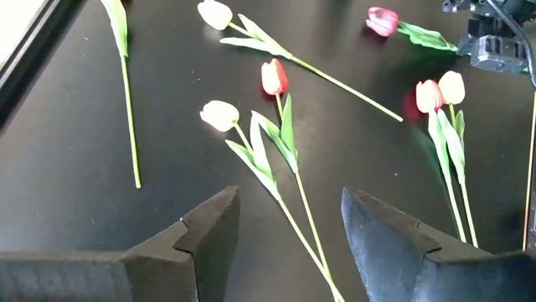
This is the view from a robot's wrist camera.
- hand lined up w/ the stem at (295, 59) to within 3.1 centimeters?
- No.
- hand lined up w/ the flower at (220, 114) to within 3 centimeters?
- No.
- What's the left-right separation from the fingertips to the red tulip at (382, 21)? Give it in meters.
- 0.160 meters to the right.
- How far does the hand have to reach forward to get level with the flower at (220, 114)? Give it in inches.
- 10.0 inches.
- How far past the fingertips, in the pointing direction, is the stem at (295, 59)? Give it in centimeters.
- 33.0 centimeters.
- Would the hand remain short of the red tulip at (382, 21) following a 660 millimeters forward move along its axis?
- No.
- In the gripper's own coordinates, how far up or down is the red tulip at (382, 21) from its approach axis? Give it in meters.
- 0.104 meters up.
